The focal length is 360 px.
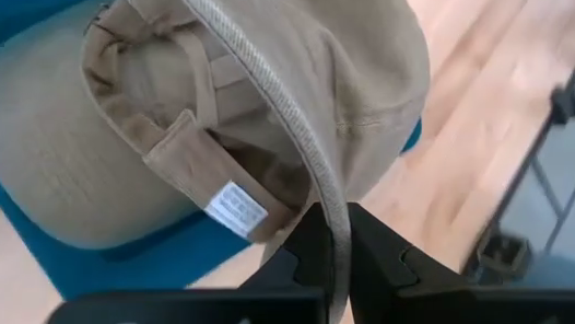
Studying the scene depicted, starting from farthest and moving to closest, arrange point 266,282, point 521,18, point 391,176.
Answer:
point 521,18 → point 391,176 → point 266,282

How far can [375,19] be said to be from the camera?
0.127 metres

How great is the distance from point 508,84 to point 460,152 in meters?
0.123

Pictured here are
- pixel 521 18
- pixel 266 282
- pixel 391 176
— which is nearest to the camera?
pixel 266 282

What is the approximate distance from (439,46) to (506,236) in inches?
9.39

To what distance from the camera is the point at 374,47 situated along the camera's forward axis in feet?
0.417

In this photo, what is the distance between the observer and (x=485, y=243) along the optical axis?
1.373ft

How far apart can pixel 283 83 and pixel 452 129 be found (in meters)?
0.369

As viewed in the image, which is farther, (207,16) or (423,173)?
(423,173)

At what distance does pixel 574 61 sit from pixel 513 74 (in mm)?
160

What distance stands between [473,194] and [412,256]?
412mm

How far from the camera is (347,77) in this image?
119mm

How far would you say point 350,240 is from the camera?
85 mm

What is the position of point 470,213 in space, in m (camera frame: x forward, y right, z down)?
(0.427, 0.228, 0.064)

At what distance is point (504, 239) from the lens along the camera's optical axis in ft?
1.341

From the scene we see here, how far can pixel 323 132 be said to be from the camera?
9.0 cm

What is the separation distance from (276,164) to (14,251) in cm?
19.3

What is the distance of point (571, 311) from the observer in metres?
0.033

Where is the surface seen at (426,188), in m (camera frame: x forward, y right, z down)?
(0.387, 0.155, 0.030)

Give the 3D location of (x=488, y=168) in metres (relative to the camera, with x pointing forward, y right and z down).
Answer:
(0.434, 0.254, 0.008)

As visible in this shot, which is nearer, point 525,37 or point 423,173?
point 423,173

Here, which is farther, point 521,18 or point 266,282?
point 521,18

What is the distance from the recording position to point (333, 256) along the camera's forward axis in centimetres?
8.5
